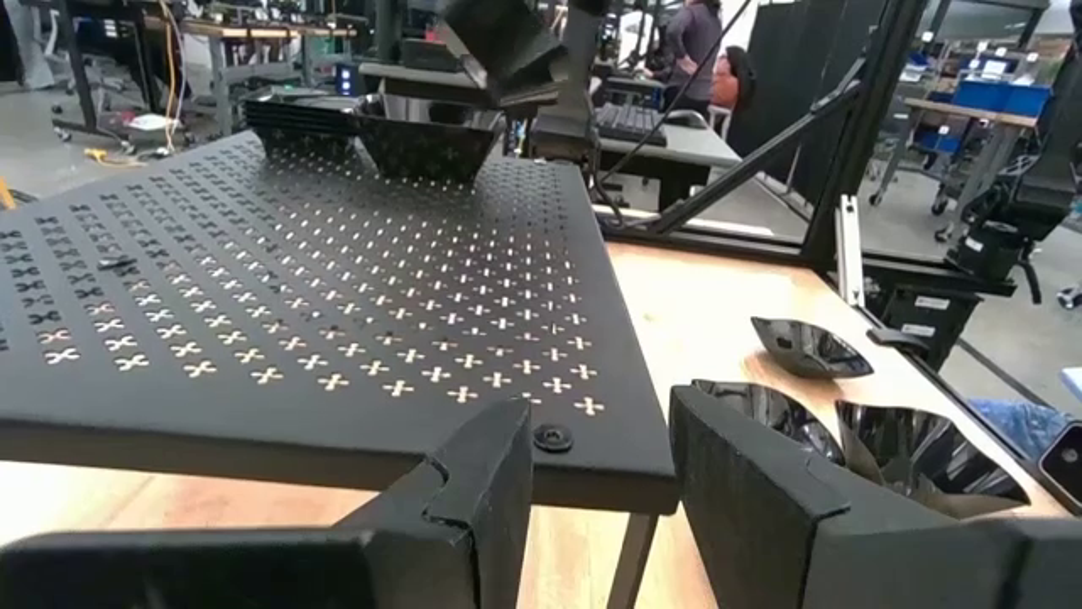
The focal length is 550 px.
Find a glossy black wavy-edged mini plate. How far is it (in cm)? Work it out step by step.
Position in the image: (814, 354)
Endpoints: (760, 341), (868, 362)
Apparent span = √((868 - 760)² + (362 - 341)²) = 110 px
Real span ≈ 9.5 cm
Depth = focal length × real span / apparent span = 550 × 9.5 / 110 = 47.5 cm
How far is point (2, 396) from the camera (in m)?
0.120
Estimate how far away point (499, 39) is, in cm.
32.2
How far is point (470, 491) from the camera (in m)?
0.066
